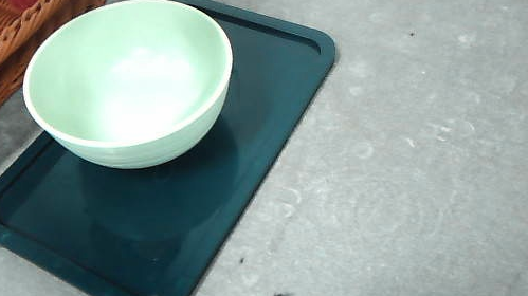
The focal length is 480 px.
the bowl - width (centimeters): 13
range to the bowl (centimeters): 36
